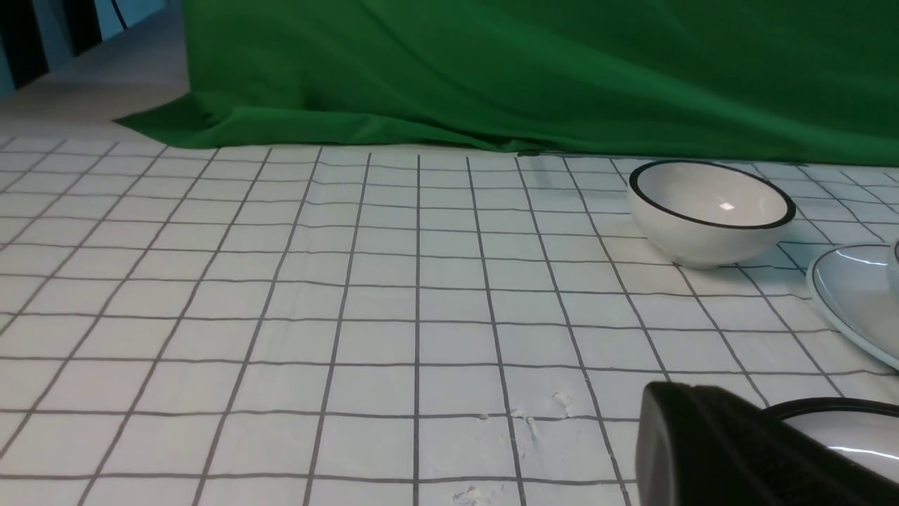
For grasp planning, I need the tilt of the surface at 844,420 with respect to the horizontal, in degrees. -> 58
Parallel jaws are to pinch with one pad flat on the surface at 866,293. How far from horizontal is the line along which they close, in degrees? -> 82
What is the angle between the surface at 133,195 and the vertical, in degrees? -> 90
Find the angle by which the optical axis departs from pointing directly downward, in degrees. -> 59
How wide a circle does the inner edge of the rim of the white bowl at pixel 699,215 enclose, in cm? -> 10.3
